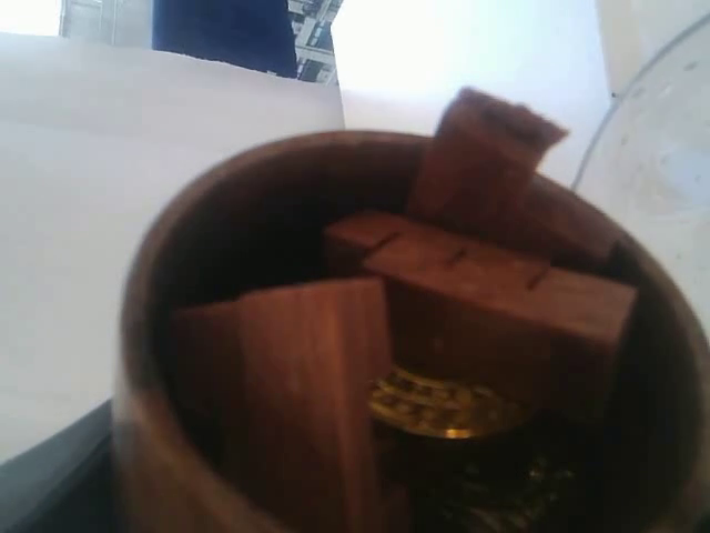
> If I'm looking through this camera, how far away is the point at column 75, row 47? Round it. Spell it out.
Fifty-four centimetres.
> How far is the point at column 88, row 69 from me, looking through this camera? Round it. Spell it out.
Fifty-three centimetres.
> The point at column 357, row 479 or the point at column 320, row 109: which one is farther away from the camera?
The point at column 320, row 109.
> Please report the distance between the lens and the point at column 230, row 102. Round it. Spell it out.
Fifty-eight centimetres.
